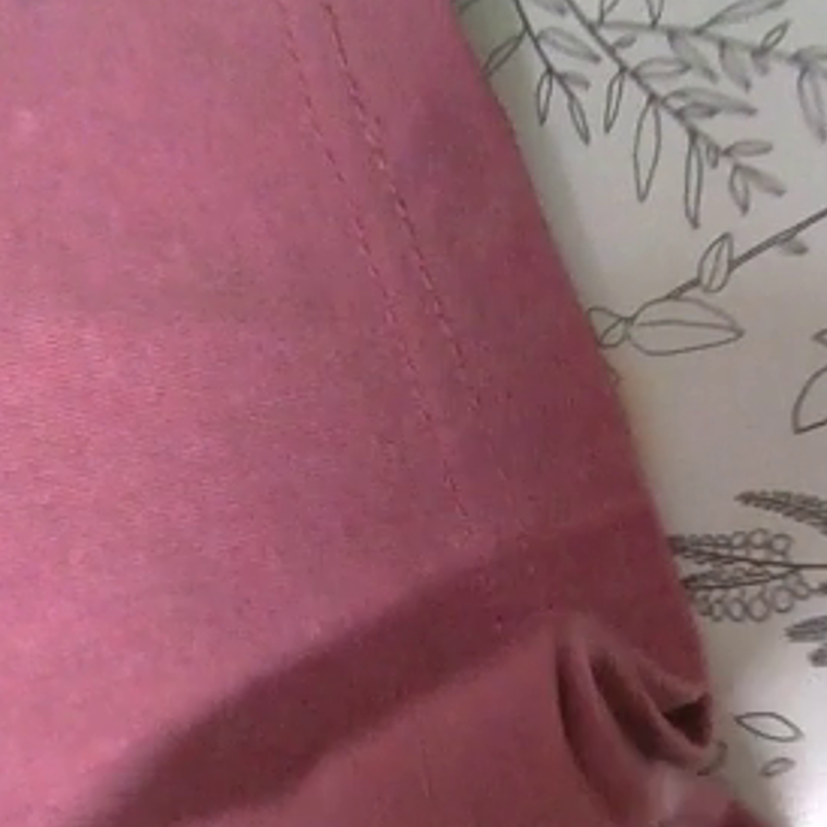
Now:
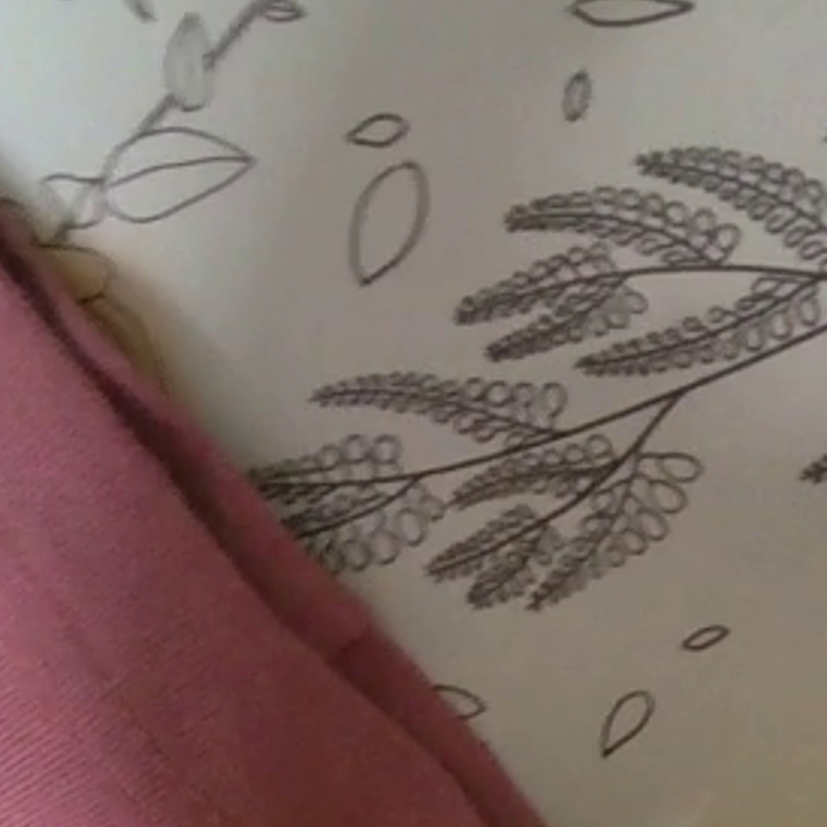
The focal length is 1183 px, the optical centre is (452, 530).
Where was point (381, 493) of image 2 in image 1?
[768, 572]
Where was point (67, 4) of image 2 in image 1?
[641, 204]
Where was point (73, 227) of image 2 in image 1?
[601, 345]
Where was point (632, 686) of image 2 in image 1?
out of view
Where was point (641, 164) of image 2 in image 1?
out of view
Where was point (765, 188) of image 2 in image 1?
out of view
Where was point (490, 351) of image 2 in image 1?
out of view
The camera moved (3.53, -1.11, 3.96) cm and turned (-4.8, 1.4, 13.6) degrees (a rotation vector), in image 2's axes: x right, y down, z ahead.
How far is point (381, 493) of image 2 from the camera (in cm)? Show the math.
In image 1: (768, 572)
Lens distortion: small
With the camera's turn undone = (768, 572) rotated by (4.8, -1.4, -13.6) degrees = (728, 402)
Shift in x = 728 - 381 = 347 px
Pixels from centre = 728 - 452 = 276 px
Depth = (focal length * move right - pixels from centre * move ahead) / shift = (1183 * 3.53 - 276 * 3.96) / 347 = (4175.99 - 1092.96) / 347 = 3083.03 / 347 = 8.9 cm
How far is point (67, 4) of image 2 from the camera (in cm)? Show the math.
In image 1: (641, 204)
Lens distortion: small
With the camera's turn undone = (641, 204) rotated by (4.8, -1.4, -13.6) degrees = (521, 63)
Shift in x = 521 - 67 = 454 px
Pixels from centre = 521 - 452 = 69 px
Depth = (focal length * move right - pixels from centre * move ahead) / shift = (1183 * 3.53 - 69 * 3.96) / 454 = (4175.99 - 273.24) / 454 = 3902.75 / 454 = 8.6 cm
